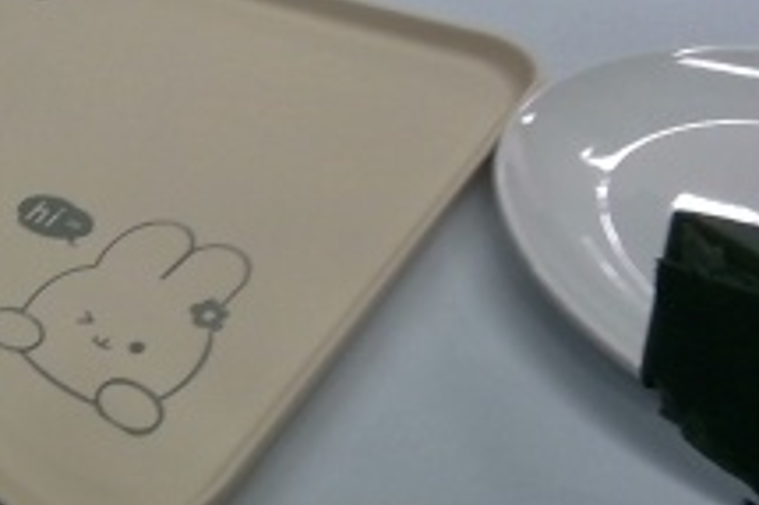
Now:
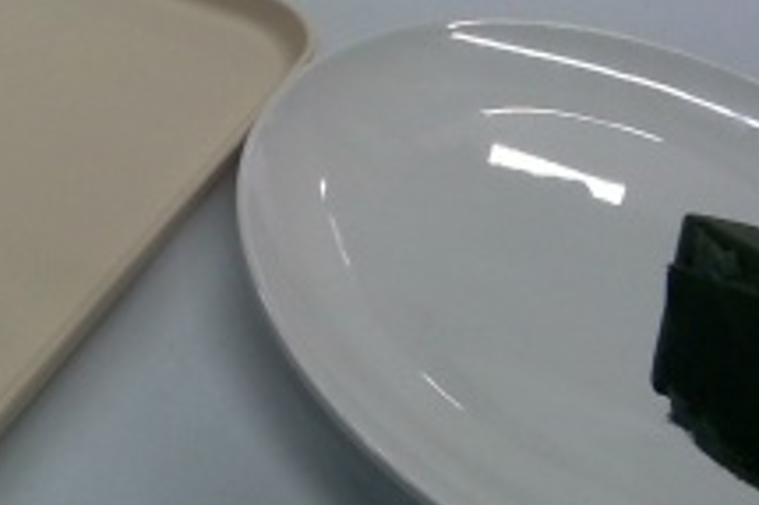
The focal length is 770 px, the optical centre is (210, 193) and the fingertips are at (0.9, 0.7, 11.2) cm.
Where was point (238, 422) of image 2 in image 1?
[517, 361]
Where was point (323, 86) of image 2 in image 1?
[558, 106]
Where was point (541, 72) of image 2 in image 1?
out of view
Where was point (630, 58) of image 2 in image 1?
out of view
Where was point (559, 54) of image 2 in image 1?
out of view
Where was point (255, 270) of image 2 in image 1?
[520, 242]
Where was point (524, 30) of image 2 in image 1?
[746, 54]
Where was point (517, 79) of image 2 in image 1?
[740, 96]
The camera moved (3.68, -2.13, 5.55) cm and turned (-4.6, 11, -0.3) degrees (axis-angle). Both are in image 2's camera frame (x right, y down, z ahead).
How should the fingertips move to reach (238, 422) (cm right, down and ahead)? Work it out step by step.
In image 1: (517, 361)
Lens distortion: small
Corrected for the turn = (517, 361) rotated by (4.6, -11, 0.3) degrees = (352, 291)
Disparity in y = 291 - 422 = -131 px
Pixels from centre = 291 - 193 = 98 px
Depth = (focal length × move down - pixels from centre × move ahead) / disparity = (770 × (-2.13) - 98 × 5.55) / (-131) = (-1640.1 - 543.9) / (-131) = -2184 / (-131) = 16.7 cm
Right of the camera = (x - centre x) × depth / focal length = (238 - 210) × 16.7 / 770 = 0.6 cm
Down from the camera = (y - centre y) × depth / focal length = (422 - 193) × 16.7 / 770 = 5.0 cm
Offset = (right, down, depth) - fingertips = (0.6, 5.0, 16.7) - (0.9, 0.7, 11.2) = (-0.3, 4.3, 5.5) cm
Is that point where the fingertips would close? no
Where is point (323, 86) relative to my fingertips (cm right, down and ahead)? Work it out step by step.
In image 1: (558, 106)
Lens distortion: small
Corrected for the turn = (558, 106) rotated by (4.6, -11, 0.3) degrees = (396, 52)
Disparity in x = 396 - 323 = 73 px
Pixels from centre = 396 - 210 = 186 px
Depth = (focal length × move right - pixels from centre × move ahead) / disparity = (770 × 3.68 - 186 × 5.55) / 73 = (2833.6 - 1032.3) / 73 = 1801.3 / 73 = 24.7 cm
Right of the camera = (x - centre x) × depth / focal length = (323 - 210) × 24.7 / 770 = 3.6 cm
Down from the camera = (y - centre y) × depth / focal length = (86 - 193) × 24.7 / 770 = -3.4 cm
Offset = (right, down, depth) - fingertips = (3.6, -3.4, 24.7) - (0.9, 0.7, 11.2) = (2.7, -4.1, 13.5) cm
Is that point where the fingertips would close? no
